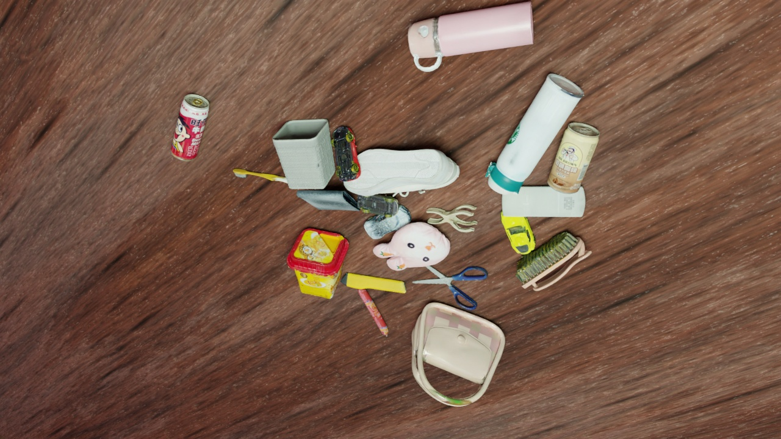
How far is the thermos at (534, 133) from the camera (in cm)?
98.0
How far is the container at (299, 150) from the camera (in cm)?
109.4
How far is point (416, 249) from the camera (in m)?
1.14
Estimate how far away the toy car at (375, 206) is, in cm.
113.2
